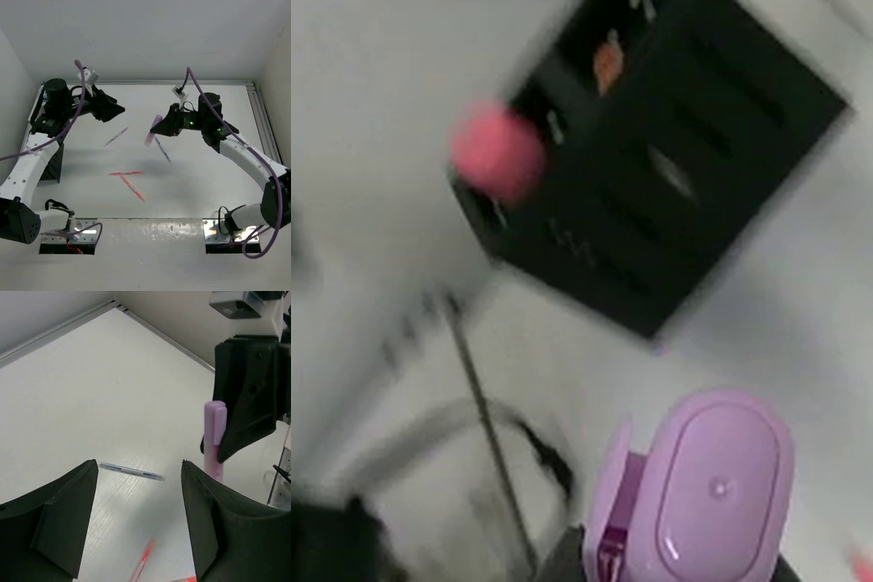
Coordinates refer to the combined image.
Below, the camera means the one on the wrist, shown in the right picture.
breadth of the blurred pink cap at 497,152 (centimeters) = 5.2
